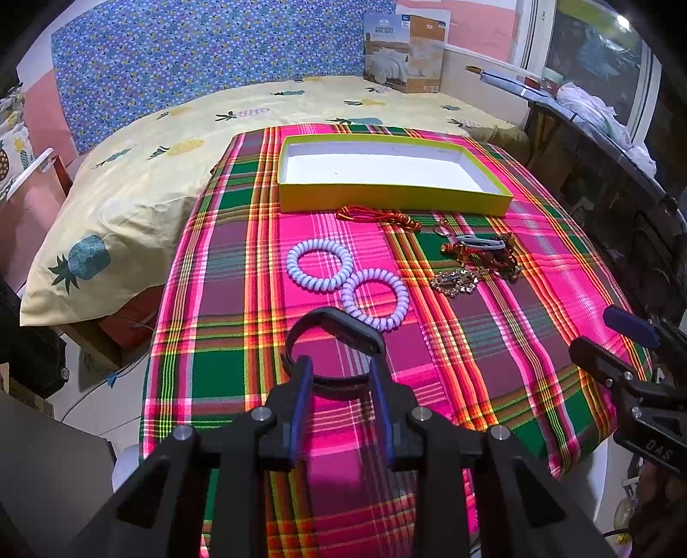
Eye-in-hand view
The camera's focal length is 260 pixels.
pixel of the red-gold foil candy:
Red-gold foil candy not found.
sensor-to-spot at pixel (299, 237) distance:
23.5 centimetres.
the black wristband @ (335, 339) vs the spot at pixel (203, 271) farther:
The spot at pixel (203, 271).
depth to the spot at pixel (490, 340):
18.1 centimetres.
